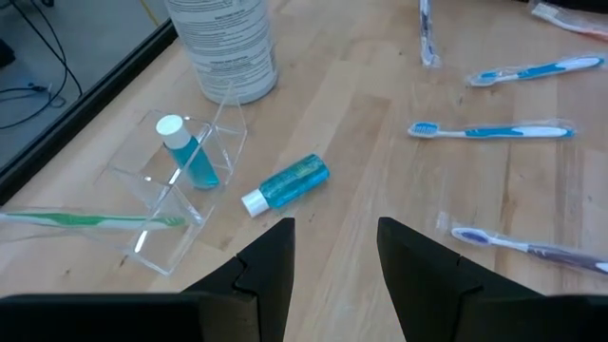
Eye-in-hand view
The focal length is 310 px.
How far forward until the jaws are level with the handle near [571, 257]? Report lengths in mm. 130 mm
Say whether the white container near [222, 27] is left of the gripper. yes
How far would the fingers have to move in a straight line to touch the white cap near [176, 136]? Report lengths in mm. 188 mm
Which way, up or down in its own camera frame, should the end effector shift to point directly at the handle near [571, 257]? down
